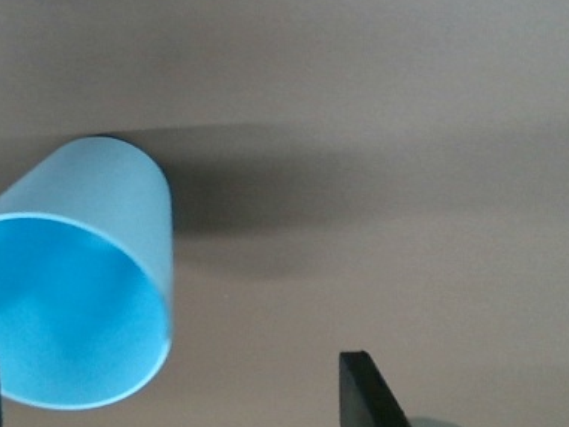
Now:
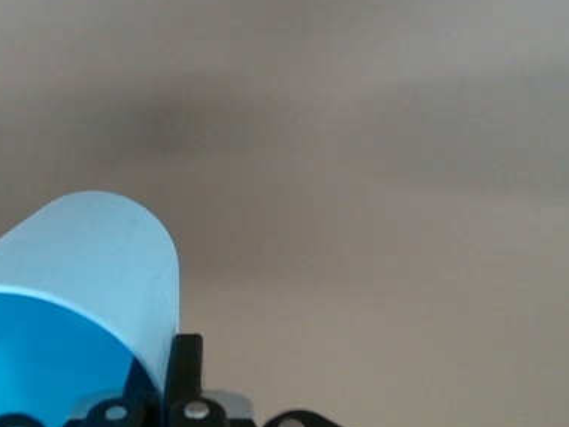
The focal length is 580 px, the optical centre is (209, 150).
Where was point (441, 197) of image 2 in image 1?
[173, 298]
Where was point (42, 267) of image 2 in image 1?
moved
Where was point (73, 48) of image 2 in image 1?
out of view
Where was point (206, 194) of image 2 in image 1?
out of view
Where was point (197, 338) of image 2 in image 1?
on the gripper
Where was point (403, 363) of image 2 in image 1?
out of view
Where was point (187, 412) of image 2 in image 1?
on the gripper
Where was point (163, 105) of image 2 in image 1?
out of view
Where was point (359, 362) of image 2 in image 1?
out of view
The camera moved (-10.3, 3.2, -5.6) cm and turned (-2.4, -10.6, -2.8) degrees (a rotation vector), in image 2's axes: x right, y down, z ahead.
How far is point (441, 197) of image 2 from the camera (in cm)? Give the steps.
Same point in image 1: (173, 298)
Lens distortion: small
With the camera's turn undone = (173, 298) rotated by (2.4, 10.6, 2.8) degrees = (274, 274)
Parallax in x = 274 − 441 = -167 px
Pixels from centre = 274 − 209 = 65 px
Depth = (focal length × move right − pixels from centre × move ahead) / parallax = (580 × (-10.3) − 65 × (-5.6)) / (-167) = (-5974 − (-364)) / (-167) = -5610 / (-167) = 33.6 cm
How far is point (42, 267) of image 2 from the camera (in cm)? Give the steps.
Same point in image 1: it moved, so can't triangulate
Depth ≈ 14.0 cm
